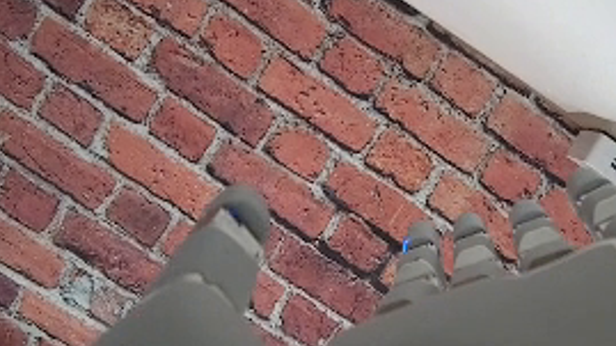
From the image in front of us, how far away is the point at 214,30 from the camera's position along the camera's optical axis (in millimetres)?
752

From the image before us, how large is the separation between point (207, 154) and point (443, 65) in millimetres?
364

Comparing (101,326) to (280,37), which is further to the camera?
(101,326)

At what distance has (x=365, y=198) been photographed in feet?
2.483

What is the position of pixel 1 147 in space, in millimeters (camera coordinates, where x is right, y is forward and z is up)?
(-428, 818, 36)

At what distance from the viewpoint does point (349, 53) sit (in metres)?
0.732

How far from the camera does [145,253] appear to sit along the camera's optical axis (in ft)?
2.668

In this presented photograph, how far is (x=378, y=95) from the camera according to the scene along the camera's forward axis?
28.89 inches

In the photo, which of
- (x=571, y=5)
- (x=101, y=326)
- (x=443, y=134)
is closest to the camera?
(x=571, y=5)

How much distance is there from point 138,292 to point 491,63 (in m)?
0.612

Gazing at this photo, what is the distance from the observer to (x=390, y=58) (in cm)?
72.5

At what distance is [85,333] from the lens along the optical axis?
848 mm

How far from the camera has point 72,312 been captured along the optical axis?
844 mm

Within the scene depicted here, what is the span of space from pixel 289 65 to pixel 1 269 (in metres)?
0.512

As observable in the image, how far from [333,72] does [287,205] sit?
19.2 centimetres

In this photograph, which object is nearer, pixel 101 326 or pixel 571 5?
pixel 571 5

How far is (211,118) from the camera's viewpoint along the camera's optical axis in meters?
0.770

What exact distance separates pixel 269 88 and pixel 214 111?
0.279ft

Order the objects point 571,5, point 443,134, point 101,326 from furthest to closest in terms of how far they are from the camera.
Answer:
point 101,326 → point 443,134 → point 571,5

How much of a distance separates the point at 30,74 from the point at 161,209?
0.819 ft

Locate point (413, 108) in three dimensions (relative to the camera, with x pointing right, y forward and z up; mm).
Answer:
(159, 730, 87)

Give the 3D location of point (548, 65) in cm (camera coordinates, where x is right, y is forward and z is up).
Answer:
(24.4, 47.9, 10.0)
